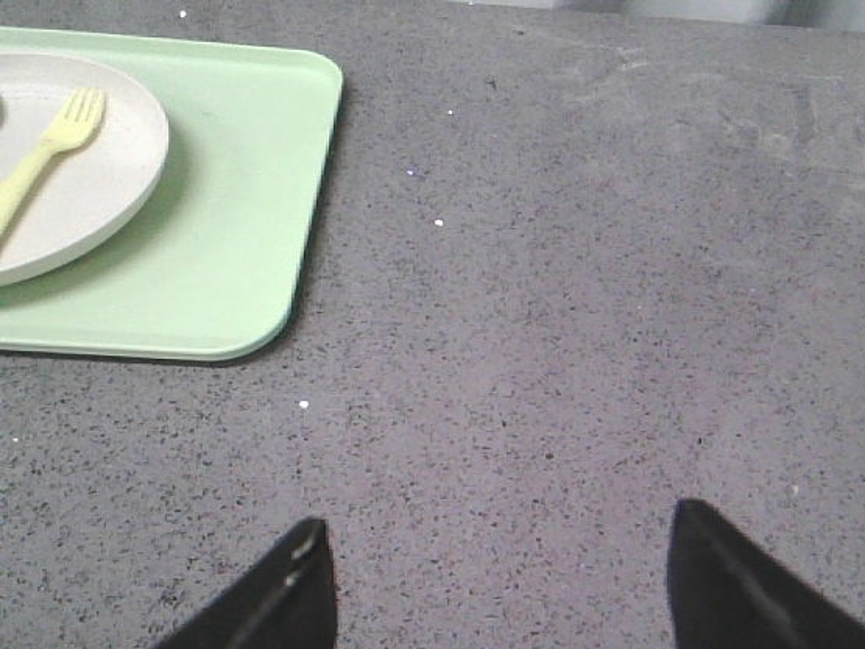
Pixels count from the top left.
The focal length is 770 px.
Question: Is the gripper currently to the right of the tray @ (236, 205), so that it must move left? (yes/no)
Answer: yes

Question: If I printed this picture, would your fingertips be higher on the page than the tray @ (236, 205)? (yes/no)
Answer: no

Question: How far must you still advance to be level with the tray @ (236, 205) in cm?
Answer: ~34.4 centimetres

